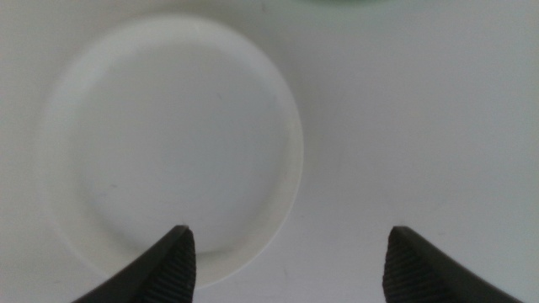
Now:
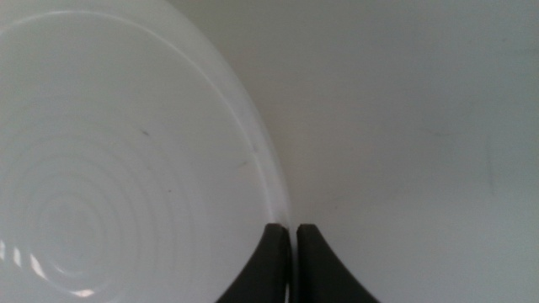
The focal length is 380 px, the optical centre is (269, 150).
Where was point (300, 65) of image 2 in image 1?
[27, 39]
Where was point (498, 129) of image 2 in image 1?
[116, 39]
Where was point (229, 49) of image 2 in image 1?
out of view
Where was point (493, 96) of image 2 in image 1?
[110, 25]
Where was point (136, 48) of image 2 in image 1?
out of view
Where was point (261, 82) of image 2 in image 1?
[12, 53]
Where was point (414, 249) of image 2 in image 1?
[100, 108]
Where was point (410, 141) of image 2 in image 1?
[83, 57]
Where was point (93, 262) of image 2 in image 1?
out of view
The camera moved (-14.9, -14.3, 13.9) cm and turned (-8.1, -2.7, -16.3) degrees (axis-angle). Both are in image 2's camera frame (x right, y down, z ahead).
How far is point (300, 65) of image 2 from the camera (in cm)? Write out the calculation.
Same point in image 1: (27, 39)
Lens distortion: small
Without the rotation = (27, 39) rotated by (8.1, 2.7, 16.3) degrees = (86, -83)
Shift in x = 86 − 300 = -214 px
Pixels from centre = 86 − 269 = -183 px
Depth = (focal length × move right − pixels from centre × move ahead) ÷ shift = (380 × (-14.9) − (-183) × 13.9) ÷ (-214) = (-5662 − (-2543.7)) ÷ (-214) = -3118.3 ÷ (-214) = 14.6 cm
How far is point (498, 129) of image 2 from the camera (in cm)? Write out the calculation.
Same point in image 1: (116, 39)
Lens distortion: small
Without the rotation = (116, 39) rotated by (8.1, 2.7, 16.3) degrees = (174, -58)
Shift in x = 174 − 498 = -324 px
Pixels from centre = 174 − 269 = -95 px
Depth = (focal length × move right − pixels from centre × move ahead) ÷ shift = (380 × (-14.9) − (-95) × 13.9) ÷ (-324) = (-5662 − (-1320.5)) ÷ (-324) = -4341.5 ÷ (-324) = 13.4 cm
